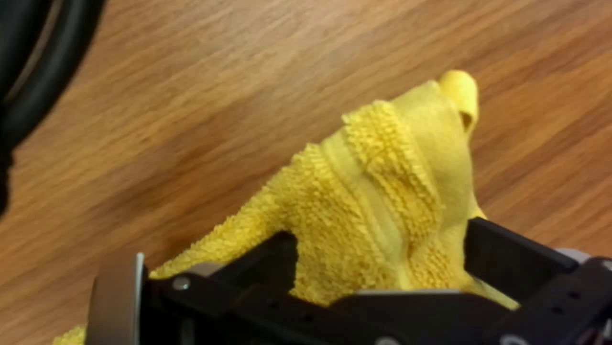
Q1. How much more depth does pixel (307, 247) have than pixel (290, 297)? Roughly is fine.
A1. Just about 5 cm.

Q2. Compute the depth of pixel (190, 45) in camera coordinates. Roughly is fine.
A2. It's roughly 13 cm from the lens.

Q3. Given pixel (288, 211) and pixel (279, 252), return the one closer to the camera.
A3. Pixel (279, 252) is closest.

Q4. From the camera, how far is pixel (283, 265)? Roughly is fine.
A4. It's about 10 cm away.

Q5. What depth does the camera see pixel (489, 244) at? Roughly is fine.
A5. Pixel (489, 244) sits about 13 cm away.

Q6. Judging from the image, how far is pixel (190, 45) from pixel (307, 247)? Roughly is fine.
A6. Estimated: 9 cm.

